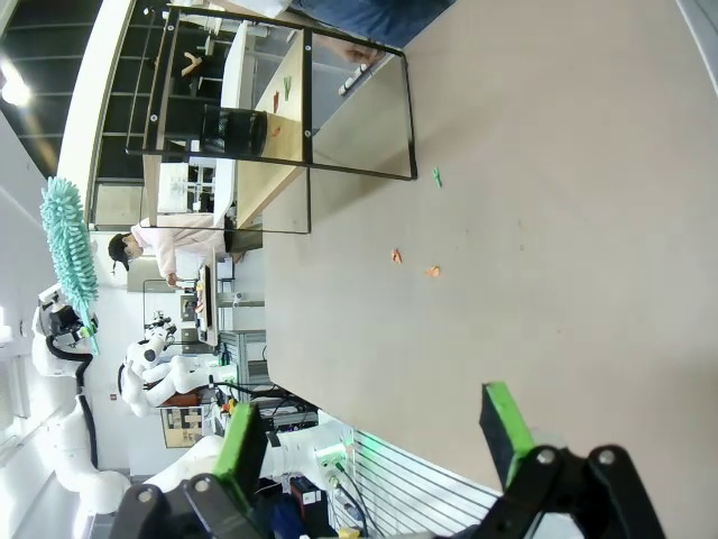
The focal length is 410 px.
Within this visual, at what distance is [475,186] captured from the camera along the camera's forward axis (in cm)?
42.7

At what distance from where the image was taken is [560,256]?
0.330 meters

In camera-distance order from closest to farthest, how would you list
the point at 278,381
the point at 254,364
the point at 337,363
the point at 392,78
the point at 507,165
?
the point at 507,165 → the point at 392,78 → the point at 337,363 → the point at 278,381 → the point at 254,364

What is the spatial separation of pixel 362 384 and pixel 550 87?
528mm

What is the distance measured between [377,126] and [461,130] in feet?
0.685

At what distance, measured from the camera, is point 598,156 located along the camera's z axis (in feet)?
0.945

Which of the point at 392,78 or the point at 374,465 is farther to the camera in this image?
the point at 374,465

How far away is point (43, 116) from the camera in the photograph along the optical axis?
335.9 cm

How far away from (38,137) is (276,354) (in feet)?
14.900

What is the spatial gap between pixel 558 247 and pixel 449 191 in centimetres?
17.1

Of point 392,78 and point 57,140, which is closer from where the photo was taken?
point 392,78

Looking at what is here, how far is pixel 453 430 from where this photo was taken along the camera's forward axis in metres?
0.457

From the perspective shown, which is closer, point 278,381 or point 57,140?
point 278,381

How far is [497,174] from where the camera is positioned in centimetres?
39.6

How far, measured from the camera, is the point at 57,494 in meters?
2.851

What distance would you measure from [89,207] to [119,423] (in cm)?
301.9

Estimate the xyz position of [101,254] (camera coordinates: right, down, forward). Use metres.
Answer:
(-3.405, -0.309, 4.560)

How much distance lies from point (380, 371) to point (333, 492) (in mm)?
641

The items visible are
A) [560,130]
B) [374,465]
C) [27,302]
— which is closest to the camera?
[560,130]

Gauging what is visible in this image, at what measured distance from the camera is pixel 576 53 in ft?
0.958

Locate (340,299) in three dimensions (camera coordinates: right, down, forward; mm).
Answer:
(-36, 39, 742)

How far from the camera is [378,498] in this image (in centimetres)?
88.8

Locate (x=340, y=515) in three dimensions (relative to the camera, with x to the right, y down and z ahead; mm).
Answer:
(-59, 719, 1074)
